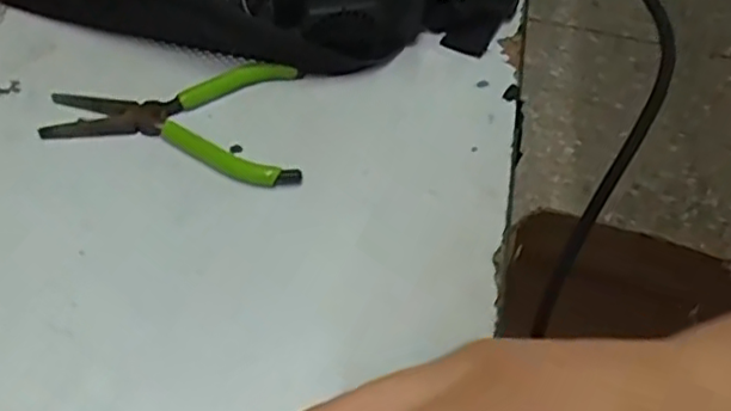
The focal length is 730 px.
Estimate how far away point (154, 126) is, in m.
0.34
